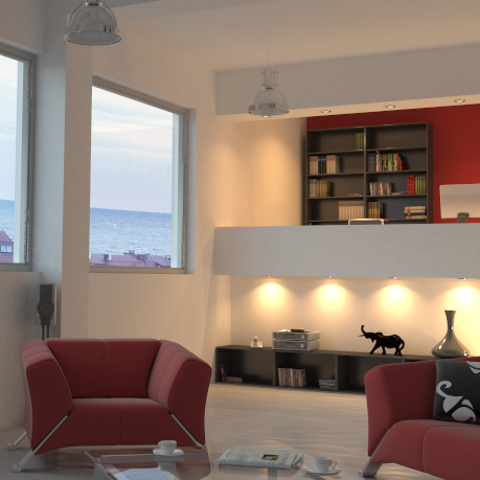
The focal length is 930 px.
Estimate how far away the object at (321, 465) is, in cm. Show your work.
Edges: (301, 468), (341, 468)
Real size ≈ 18.2 cm
Apparent size = 341 - 301 = 40 px
Distance from the camera = focal length × real size / apparent size = 930 × 18.2 / 40 = 423.1 cm
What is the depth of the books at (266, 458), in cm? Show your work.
Edges: (220, 457), (302, 460)
Real size ≈ 39.9 cm
Apparent size = √((302 - 220)² + (460 - 457)²) = 82 px
Distance from the camera = focal length × real size / apparent size = 930 × 39.9 / 82 = 452.5 cm
